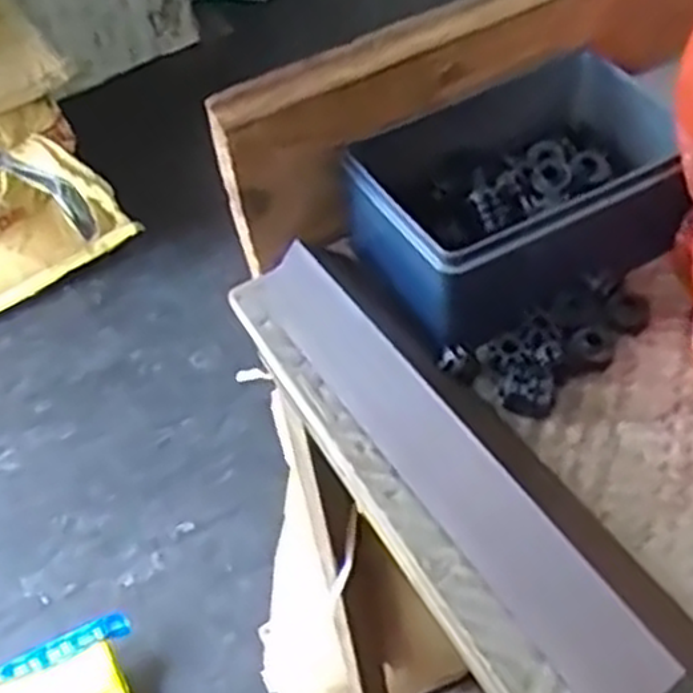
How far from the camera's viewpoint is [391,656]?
2.772 feet

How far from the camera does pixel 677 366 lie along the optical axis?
0.41 m

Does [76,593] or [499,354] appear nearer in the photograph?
[499,354]

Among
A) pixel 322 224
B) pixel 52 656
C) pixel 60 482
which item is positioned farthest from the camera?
pixel 60 482

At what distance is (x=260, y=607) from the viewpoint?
1.24 metres

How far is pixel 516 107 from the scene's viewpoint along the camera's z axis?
0.48 m

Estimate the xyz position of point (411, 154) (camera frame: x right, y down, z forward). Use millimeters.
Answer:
(32, -94, 461)

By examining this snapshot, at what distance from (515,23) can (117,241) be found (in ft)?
4.47

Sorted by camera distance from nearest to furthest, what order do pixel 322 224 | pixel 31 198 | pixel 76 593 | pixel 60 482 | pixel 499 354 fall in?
pixel 499 354 < pixel 322 224 < pixel 76 593 < pixel 60 482 < pixel 31 198

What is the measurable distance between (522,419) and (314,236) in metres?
0.14

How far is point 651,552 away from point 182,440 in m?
1.16

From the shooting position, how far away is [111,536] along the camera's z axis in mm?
1369

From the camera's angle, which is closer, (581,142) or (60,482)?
(581,142)

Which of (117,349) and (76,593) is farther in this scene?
(117,349)

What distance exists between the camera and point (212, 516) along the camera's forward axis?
1.34 metres

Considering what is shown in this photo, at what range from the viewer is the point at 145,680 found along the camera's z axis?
4.005ft

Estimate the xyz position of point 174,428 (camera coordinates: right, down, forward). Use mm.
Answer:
(-263, 125, 1472)

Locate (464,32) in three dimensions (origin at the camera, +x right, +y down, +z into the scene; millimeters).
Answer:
(55, -145, 431)

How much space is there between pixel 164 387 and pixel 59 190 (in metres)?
0.36

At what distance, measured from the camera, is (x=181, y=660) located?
1226 millimetres

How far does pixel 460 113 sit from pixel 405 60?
5.1 cm

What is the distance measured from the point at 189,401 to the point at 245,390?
0.342ft

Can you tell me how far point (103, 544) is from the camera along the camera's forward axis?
132.5 cm
